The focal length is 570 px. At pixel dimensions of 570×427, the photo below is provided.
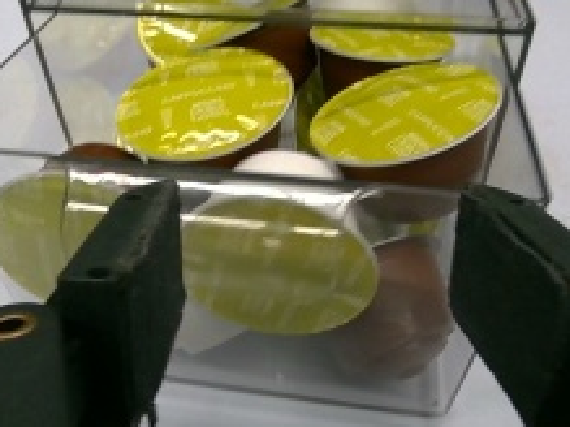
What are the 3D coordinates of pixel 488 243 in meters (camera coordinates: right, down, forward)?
(0.032, 0.005, 0.089)

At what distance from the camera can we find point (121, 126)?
0.16 meters

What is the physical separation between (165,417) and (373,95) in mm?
128

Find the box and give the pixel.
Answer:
(269, 167)

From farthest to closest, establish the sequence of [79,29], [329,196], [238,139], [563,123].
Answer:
[563,123]
[79,29]
[238,139]
[329,196]

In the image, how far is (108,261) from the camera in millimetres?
73

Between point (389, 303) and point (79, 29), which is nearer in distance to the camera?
point (389, 303)

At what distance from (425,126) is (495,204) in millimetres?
66

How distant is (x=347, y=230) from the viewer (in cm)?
13.3

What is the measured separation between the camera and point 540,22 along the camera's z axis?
0.40 m

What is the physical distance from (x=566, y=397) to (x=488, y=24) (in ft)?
0.38

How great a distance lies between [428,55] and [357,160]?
57 millimetres

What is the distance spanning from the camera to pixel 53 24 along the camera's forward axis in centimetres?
18.1

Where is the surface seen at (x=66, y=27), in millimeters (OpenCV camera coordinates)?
(-72, -61, 184)

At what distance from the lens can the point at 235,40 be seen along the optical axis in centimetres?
19.6

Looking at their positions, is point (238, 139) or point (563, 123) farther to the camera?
point (563, 123)

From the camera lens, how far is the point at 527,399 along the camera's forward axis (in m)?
0.08

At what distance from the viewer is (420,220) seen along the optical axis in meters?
0.12
